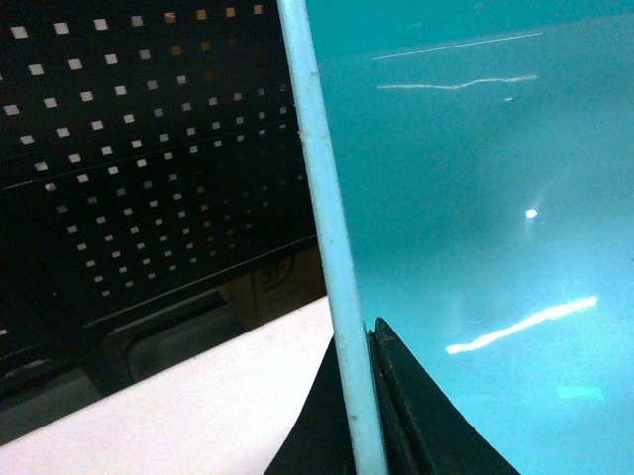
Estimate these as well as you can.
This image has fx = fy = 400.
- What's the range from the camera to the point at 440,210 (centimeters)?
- The point at 440,210 lies at roughly 16.3cm from the camera.
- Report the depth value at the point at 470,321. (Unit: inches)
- The point at 470,321 is at a depth of 6.1in.
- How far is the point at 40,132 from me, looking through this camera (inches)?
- The point at 40,132 lies at roughly 17.8in from the camera.
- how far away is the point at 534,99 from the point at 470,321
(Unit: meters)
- In the real scene, the point at 470,321 and the point at 534,99 are separated by 0.107m, point to point.
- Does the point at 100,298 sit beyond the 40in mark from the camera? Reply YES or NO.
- NO
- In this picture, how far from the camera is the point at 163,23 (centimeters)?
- Relative to the camera, the point at 163,23 sits at a depth of 44.6cm.
